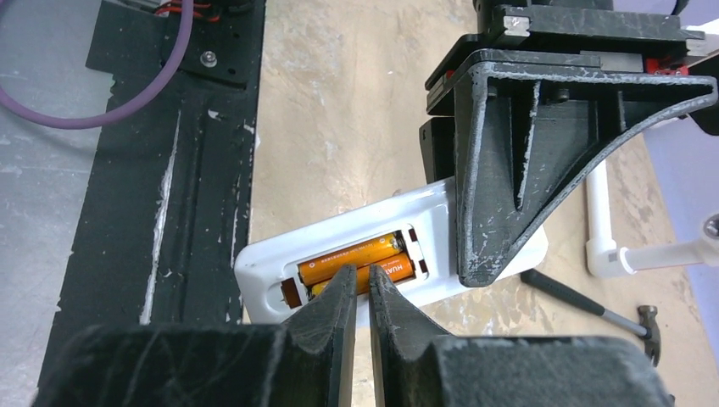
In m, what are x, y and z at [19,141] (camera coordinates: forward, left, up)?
(0.238, 0.227, 0.044)

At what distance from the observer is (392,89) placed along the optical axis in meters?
0.412

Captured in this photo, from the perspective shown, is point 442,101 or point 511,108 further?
point 442,101

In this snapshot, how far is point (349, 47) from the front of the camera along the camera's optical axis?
1.314ft

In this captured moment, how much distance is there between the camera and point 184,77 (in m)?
0.304

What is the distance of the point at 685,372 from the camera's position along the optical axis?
1.666ft

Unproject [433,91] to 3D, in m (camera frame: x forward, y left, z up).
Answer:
(0.177, -0.032, 0.056)

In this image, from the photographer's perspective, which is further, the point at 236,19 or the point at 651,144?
the point at 651,144

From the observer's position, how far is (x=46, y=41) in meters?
0.263

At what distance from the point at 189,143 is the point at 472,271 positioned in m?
0.246

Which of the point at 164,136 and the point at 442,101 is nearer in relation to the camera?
the point at 442,101

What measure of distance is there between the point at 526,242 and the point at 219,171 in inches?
9.40

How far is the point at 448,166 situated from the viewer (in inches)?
6.86

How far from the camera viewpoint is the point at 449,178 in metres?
0.157

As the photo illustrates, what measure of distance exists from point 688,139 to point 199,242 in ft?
2.638

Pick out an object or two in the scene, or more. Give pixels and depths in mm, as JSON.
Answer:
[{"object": "white remote control", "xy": [270, 257], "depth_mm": 143}]

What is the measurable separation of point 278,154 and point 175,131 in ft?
0.270

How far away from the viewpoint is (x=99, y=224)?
24.4 centimetres
